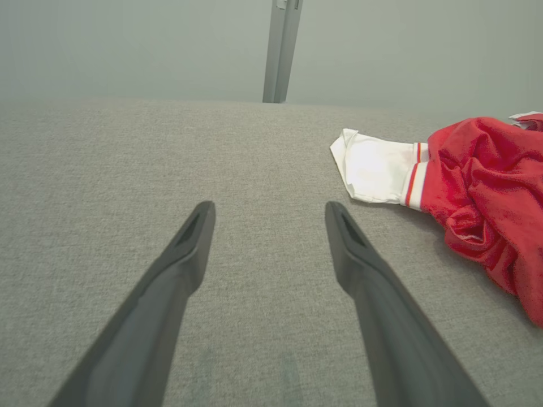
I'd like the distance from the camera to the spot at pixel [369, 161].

11.4 in

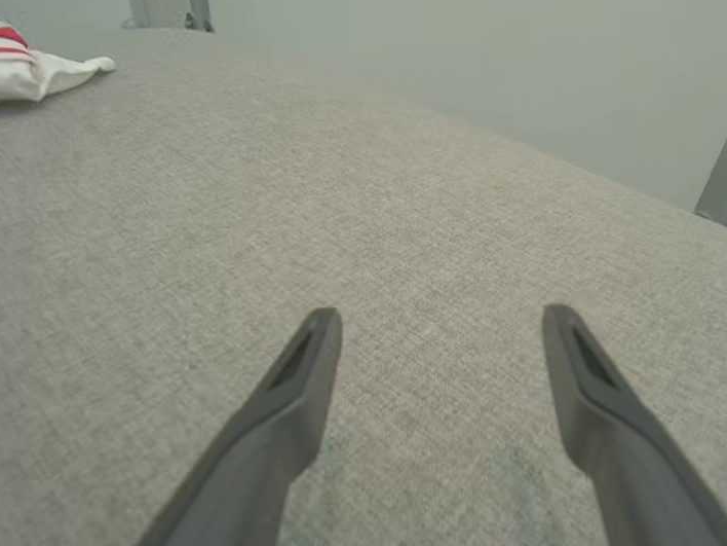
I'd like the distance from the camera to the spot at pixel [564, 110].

21.2 in

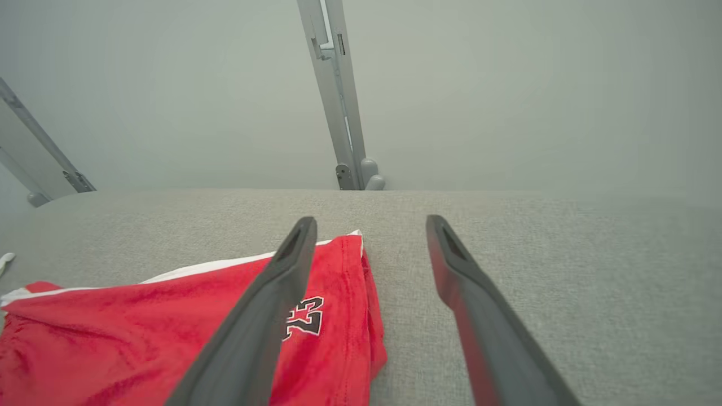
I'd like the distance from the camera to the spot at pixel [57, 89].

25.8 in

